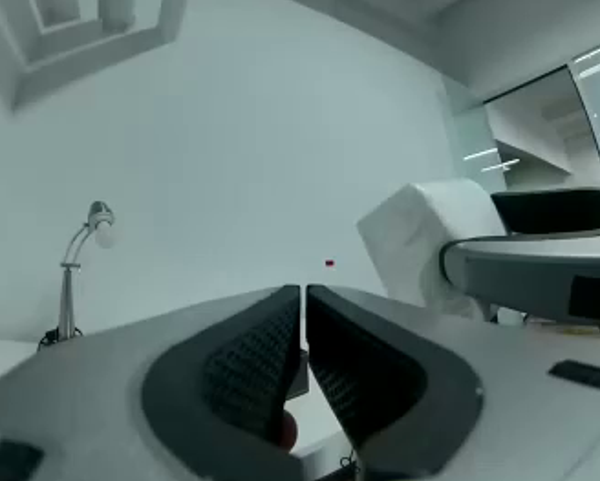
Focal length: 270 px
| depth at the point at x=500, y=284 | 11.6 cm |
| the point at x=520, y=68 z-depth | 192.4 cm |
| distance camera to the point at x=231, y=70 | 98.6 cm |
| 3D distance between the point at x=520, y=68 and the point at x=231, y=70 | 282.9 cm |
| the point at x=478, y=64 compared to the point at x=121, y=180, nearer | the point at x=121, y=180 |
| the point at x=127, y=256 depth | 81.6 cm |
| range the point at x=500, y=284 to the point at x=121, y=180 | 97.8 cm |
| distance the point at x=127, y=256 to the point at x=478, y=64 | 334.5 cm |
